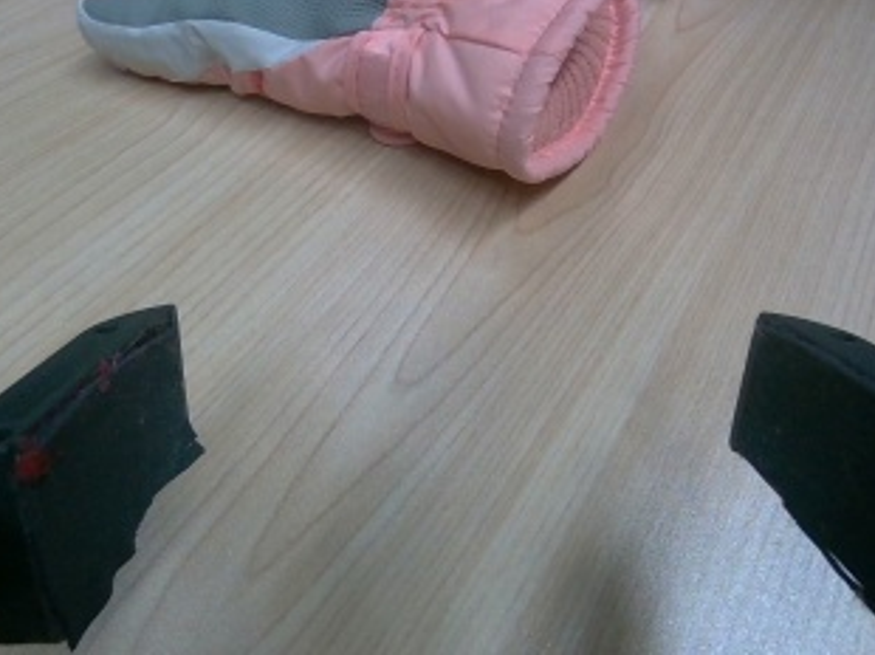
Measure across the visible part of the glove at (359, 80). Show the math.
Actual size ~ 15.5 cm
Edge pixels: (170, 80), (625, 80)
Apparent size = 625 - 170 = 455 px
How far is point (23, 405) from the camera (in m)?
0.065
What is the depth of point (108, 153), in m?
0.201
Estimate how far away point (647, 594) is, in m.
0.112
